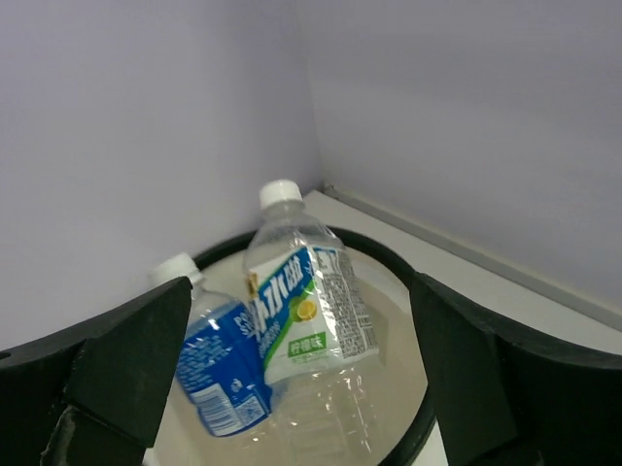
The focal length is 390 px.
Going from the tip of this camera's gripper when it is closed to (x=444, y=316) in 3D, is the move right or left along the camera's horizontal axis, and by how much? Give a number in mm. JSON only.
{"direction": "right", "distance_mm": 43}

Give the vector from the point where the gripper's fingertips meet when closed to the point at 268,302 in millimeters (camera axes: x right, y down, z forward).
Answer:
(-21, 20, 79)

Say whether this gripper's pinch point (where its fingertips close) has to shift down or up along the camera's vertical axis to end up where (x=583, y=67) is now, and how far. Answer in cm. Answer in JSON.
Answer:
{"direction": "up", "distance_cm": 18.4}

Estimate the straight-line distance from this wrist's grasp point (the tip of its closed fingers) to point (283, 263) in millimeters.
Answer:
79

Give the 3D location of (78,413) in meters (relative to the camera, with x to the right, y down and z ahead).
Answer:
(-0.048, 0.036, 0.078)

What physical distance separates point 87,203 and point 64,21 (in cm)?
20.5

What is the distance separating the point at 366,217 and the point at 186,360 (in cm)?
48.8

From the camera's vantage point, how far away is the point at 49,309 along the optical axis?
50.4 cm

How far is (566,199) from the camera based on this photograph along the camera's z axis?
1.477ft

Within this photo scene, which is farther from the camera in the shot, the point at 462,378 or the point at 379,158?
the point at 379,158

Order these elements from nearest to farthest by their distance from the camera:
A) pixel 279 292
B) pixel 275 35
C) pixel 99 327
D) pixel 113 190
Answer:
pixel 99 327 → pixel 279 292 → pixel 113 190 → pixel 275 35

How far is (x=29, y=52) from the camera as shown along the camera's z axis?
15.25 inches

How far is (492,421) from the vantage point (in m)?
0.08

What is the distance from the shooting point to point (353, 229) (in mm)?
653

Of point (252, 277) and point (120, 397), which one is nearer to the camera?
point (120, 397)

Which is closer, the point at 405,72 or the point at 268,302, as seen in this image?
the point at 268,302

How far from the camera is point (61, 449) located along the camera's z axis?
74 mm

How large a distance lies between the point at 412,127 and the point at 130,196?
0.41 metres

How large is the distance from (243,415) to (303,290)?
3.25 inches

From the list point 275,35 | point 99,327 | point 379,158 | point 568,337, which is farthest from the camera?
point 379,158

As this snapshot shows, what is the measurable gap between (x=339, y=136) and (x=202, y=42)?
0.27 metres

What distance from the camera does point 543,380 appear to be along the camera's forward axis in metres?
0.06

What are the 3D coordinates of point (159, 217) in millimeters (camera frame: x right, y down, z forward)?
(-226, -26, 565)

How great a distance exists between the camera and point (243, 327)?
237mm

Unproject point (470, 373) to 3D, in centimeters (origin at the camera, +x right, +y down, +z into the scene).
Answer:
(3.8, 3.3, 9.2)

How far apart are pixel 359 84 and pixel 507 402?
0.57 m

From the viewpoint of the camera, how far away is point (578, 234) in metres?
0.46
